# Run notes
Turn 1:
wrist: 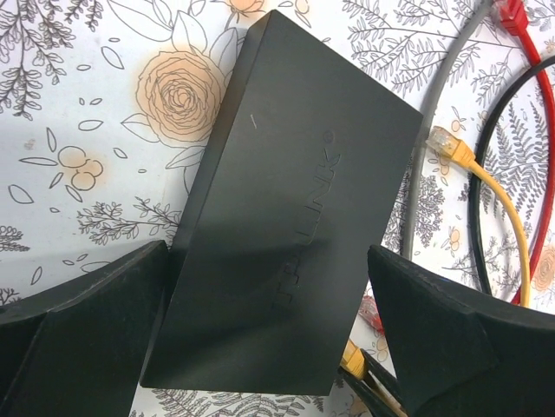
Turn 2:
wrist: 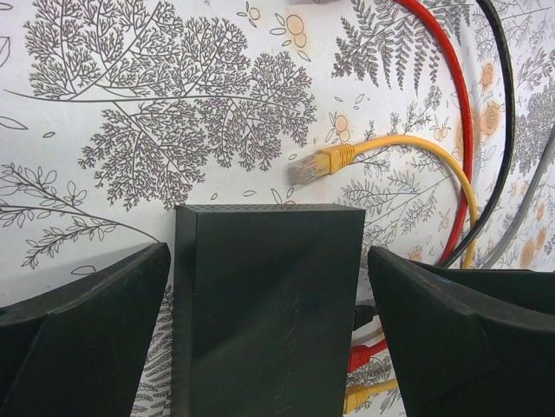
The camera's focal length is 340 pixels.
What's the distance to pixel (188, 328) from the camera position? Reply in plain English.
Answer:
Roughly 14 cm from the viewpoint.
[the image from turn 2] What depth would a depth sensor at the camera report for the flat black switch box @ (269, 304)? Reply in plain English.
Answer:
About 16 cm from the camera.
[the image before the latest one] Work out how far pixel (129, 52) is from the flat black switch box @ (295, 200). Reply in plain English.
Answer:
Roughly 9 cm in a straight line.
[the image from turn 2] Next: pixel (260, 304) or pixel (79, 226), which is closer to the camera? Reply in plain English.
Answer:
Should be pixel (79, 226).
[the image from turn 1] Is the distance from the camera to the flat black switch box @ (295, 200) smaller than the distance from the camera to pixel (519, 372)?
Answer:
no
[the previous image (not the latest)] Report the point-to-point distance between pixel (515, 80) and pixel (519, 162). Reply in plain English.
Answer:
7 cm or so.
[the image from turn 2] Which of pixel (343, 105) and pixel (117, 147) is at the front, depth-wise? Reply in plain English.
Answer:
Pixel (117, 147) sits closer.
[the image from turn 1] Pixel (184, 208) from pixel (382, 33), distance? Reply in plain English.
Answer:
About 15 cm apart.
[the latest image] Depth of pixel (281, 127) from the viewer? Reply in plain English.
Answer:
18 cm, roughly.
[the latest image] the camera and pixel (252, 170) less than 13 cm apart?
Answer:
no
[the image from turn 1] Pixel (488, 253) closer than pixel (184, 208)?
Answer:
no
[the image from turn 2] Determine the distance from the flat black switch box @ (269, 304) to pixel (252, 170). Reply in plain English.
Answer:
~7 cm
